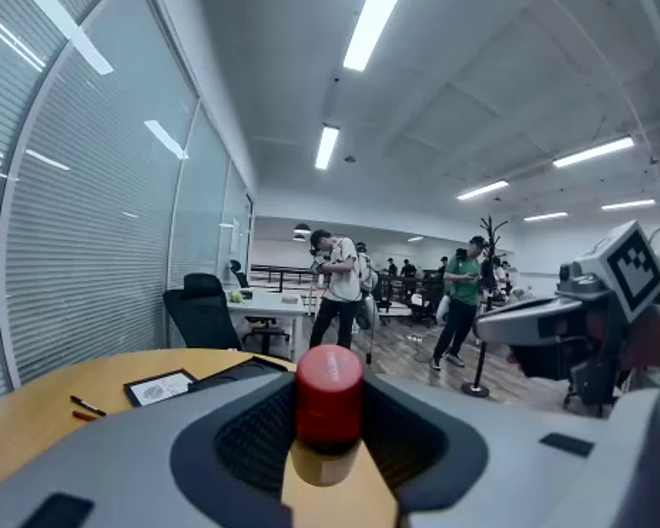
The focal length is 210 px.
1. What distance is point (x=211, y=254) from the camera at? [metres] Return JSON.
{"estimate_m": 2.124}
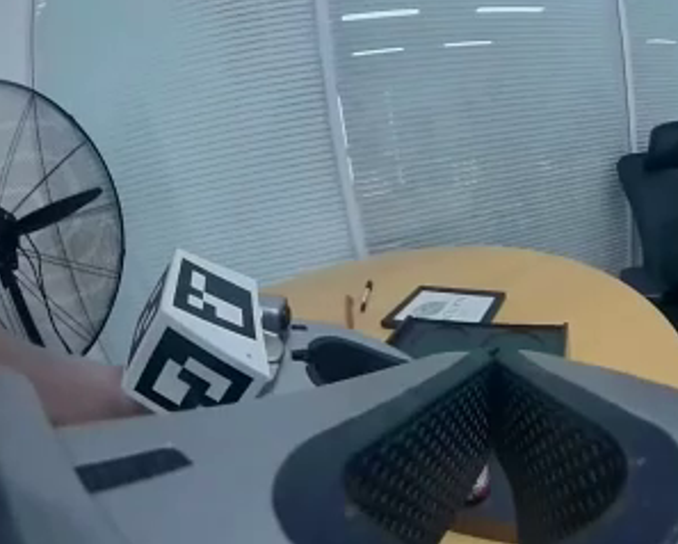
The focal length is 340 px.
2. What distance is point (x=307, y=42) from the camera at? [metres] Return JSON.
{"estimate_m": 0.934}
